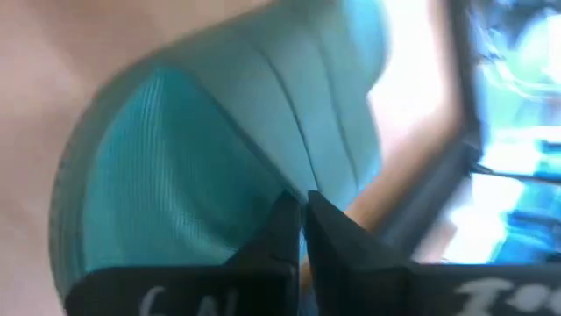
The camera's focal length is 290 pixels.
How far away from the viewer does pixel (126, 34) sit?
137 mm

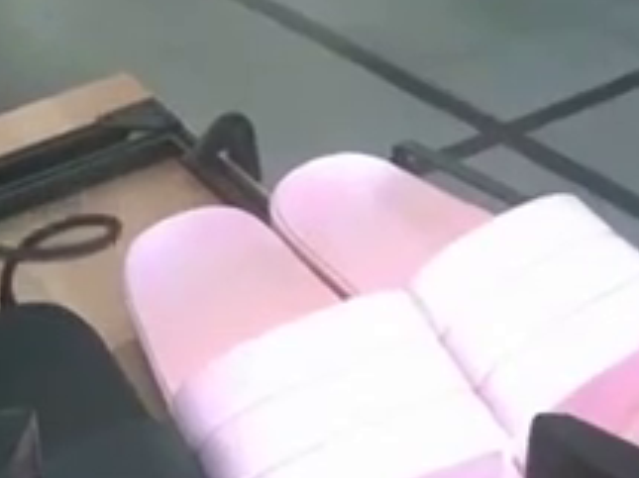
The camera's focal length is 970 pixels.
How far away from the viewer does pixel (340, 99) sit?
2900 mm

